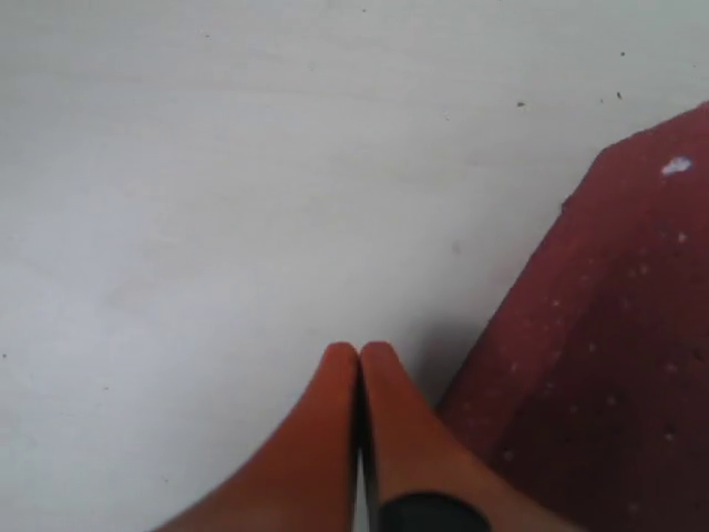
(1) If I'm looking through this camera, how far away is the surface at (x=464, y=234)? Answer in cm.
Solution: Depth: 16.5 cm.
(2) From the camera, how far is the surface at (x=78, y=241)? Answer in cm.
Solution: Approximately 15.8 cm.
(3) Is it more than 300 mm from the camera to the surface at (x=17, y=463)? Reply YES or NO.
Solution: NO
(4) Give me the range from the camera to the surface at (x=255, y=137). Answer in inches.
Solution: I'd say 6.5 in.
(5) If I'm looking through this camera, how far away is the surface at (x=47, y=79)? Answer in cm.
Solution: 16.2 cm.
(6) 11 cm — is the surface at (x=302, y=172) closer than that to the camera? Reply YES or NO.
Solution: NO
